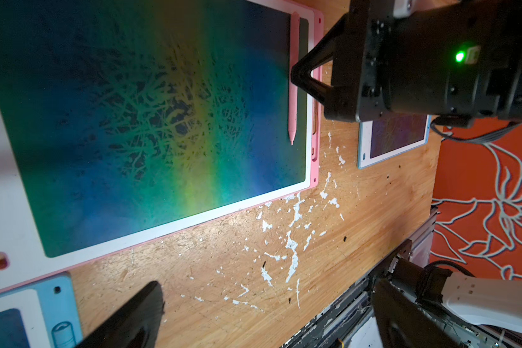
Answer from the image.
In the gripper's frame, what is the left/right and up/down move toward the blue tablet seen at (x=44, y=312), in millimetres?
left 144 mm, then down 50 mm
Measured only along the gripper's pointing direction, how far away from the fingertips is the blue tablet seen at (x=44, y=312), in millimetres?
approximately 22 mm
